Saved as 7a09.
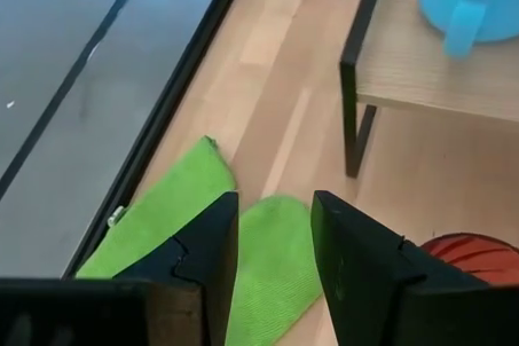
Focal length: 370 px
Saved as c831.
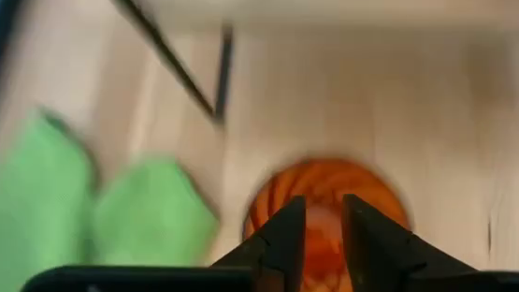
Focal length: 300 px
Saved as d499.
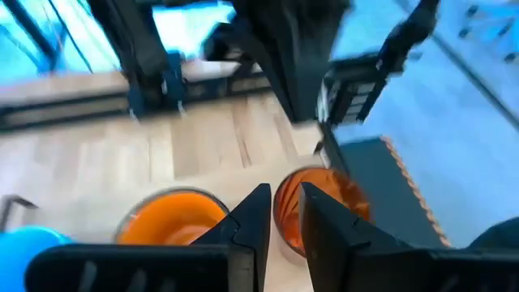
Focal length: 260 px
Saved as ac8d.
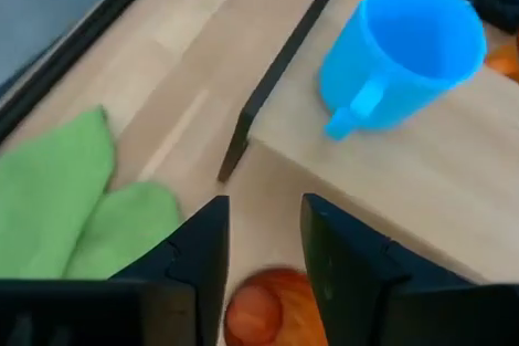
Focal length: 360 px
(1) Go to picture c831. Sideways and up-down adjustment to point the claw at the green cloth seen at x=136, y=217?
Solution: Left: 15.4 centimetres, down: 8.8 centimetres.
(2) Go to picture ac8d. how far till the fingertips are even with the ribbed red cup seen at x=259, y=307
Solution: 20.1 centimetres.
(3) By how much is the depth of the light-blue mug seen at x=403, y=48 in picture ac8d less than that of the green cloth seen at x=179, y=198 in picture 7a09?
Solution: 11.7 centimetres.
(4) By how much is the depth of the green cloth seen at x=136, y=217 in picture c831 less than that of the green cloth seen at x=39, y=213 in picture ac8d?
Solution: 9.6 centimetres.
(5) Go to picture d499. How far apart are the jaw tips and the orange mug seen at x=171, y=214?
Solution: 21.1 centimetres.
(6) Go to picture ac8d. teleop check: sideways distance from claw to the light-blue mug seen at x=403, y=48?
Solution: Right: 12.9 centimetres.
